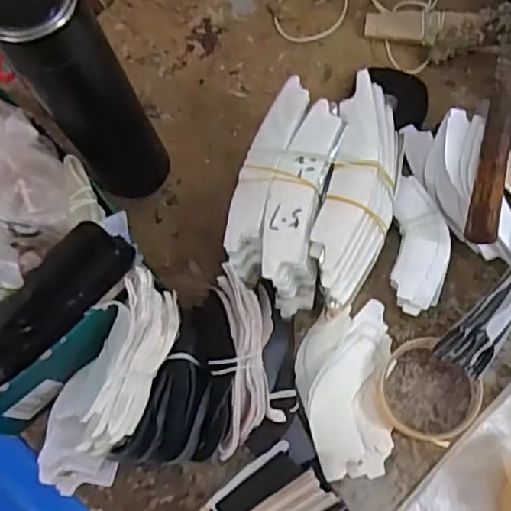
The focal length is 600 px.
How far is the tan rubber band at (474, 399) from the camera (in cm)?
50.7
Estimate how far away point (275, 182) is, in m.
0.482
